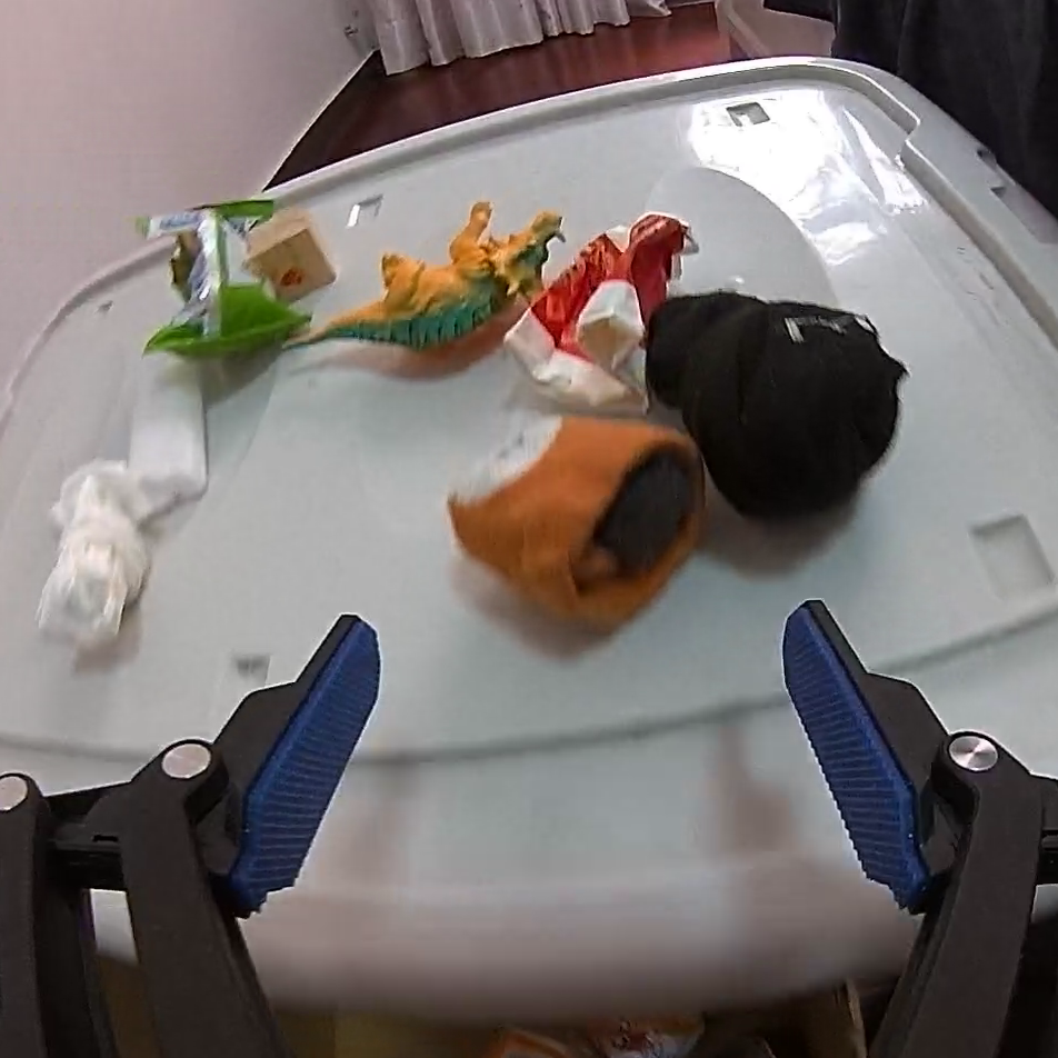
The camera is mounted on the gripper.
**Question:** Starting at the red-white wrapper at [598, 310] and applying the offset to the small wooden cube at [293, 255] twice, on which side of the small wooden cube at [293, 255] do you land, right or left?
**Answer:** left

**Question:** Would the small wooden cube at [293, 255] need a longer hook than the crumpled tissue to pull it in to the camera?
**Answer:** yes

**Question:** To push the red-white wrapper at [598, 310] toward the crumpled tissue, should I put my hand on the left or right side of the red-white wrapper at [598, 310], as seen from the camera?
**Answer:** right

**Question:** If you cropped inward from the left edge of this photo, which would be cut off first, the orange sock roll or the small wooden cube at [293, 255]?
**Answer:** the small wooden cube

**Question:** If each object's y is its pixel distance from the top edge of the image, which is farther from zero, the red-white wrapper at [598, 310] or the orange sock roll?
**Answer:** the orange sock roll

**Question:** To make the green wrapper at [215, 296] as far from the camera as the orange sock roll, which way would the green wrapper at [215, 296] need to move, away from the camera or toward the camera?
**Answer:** toward the camera

